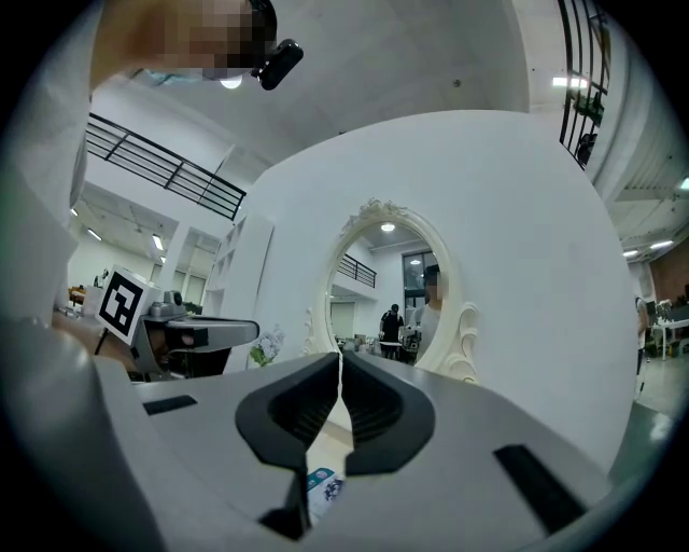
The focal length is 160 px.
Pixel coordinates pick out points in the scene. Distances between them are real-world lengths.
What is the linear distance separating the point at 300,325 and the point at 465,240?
720mm

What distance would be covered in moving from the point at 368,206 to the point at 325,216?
0.29 metres

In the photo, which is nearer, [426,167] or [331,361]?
[331,361]

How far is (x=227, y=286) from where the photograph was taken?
100.3 cm

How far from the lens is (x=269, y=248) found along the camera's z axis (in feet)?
3.89

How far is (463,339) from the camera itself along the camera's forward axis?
327mm

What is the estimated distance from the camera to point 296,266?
34.06 inches

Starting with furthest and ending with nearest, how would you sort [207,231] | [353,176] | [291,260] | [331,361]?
[207,231]
[291,260]
[353,176]
[331,361]

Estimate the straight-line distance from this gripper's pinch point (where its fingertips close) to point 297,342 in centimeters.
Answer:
68.6

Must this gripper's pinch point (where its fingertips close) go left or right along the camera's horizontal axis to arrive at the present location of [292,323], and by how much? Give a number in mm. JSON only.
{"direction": "left", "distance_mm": 252}

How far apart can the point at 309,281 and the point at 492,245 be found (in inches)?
28.11

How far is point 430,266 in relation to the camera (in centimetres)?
45.8

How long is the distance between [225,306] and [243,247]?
1.471 feet

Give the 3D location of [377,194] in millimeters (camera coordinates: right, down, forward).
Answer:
(139, -338, 648)

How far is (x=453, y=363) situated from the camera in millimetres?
324

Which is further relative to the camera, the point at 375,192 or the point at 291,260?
the point at 291,260

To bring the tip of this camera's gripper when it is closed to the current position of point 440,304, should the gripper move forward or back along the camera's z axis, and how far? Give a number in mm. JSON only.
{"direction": "forward", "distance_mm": 299}

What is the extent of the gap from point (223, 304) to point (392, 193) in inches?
48.23

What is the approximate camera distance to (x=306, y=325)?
0.69 m

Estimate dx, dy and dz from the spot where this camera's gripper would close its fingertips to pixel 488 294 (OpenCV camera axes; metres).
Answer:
(0.375, 0.001, 0.230)

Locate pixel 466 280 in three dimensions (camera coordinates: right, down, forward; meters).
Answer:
(0.326, 0.019, 0.377)

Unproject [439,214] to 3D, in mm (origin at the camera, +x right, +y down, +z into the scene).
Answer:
(308, -194, 468)

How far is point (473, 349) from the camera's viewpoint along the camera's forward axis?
1.035 feet

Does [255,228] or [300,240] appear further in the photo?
[255,228]

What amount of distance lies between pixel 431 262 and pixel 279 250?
0.94 metres

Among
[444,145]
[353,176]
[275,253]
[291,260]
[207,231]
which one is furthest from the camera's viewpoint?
[207,231]

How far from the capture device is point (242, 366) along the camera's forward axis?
3.217 feet
